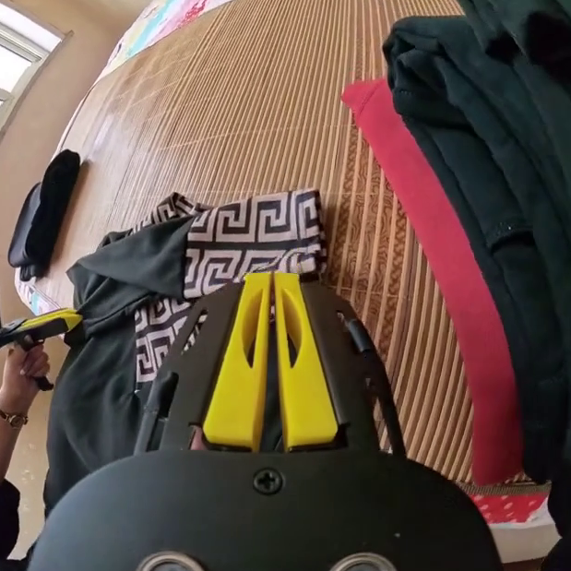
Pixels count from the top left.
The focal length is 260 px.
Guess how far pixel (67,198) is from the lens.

The z-distance from the camera to pixel (67,198) is 54.6 centimetres.

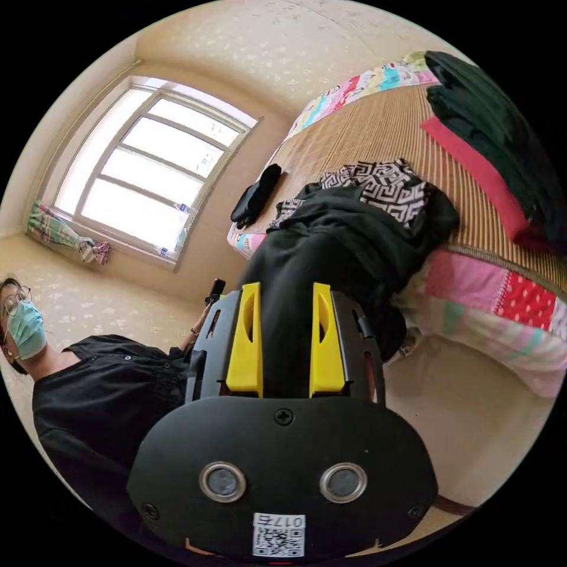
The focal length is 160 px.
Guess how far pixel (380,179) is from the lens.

The z-distance from the camera to pixel (380,179) is 27.5 centimetres.

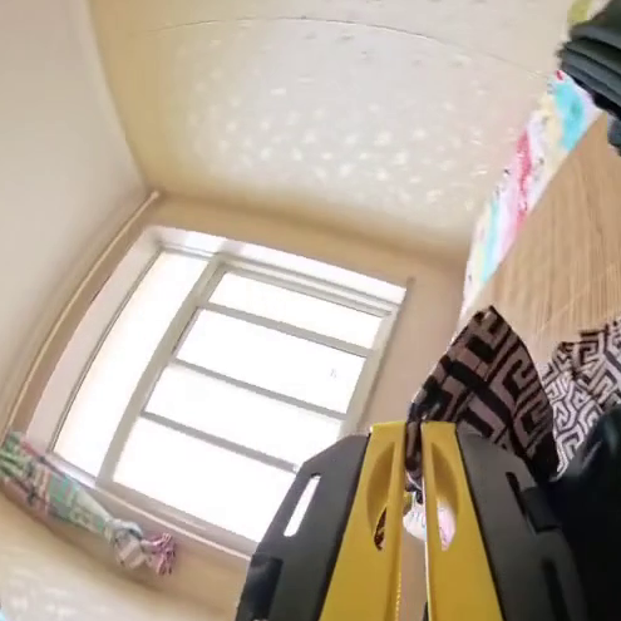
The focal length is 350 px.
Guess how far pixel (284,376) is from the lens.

The z-distance from the camera to pixel (284,376) is 236.4 centimetres.

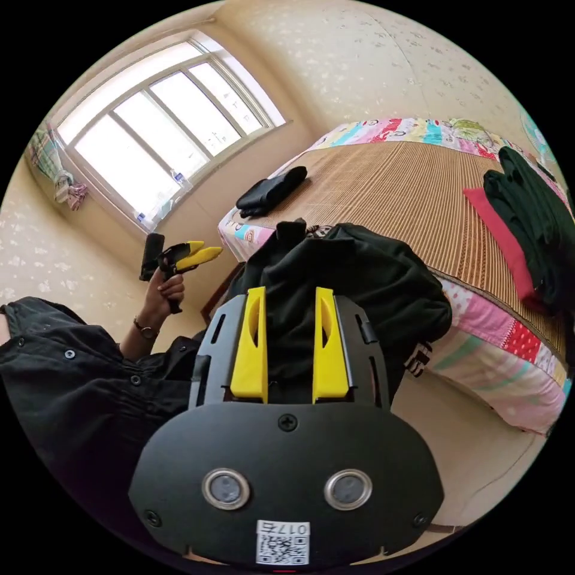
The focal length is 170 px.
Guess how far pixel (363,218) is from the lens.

The z-distance from the camera to pixel (363,218) is 43.4 centimetres.

